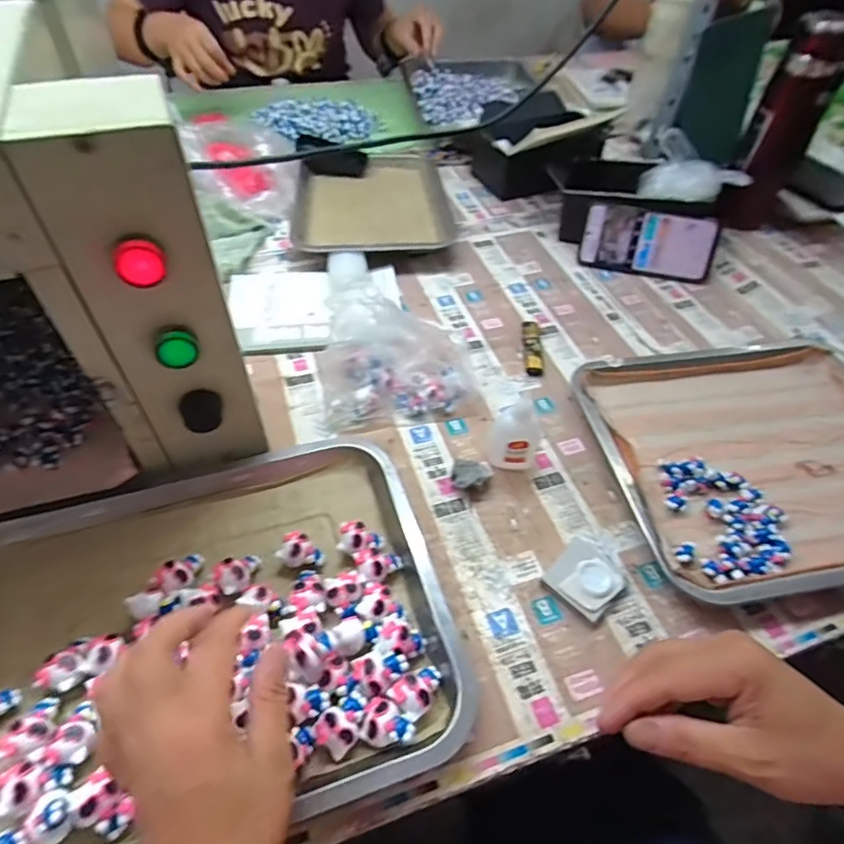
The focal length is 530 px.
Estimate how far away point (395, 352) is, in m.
0.46
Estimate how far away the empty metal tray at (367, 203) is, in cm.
76.5
